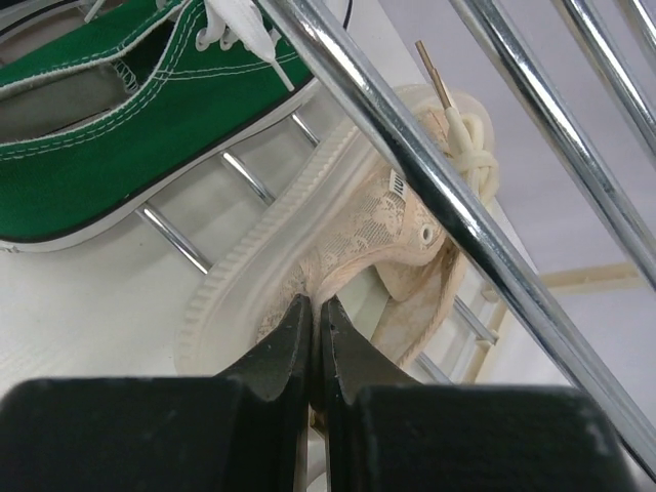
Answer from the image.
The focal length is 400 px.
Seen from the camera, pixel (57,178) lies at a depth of 14.3 cm.
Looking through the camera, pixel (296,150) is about 29.3 cm away.
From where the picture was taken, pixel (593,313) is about 41.6 cm away.
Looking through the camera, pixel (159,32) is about 15.2 cm away.
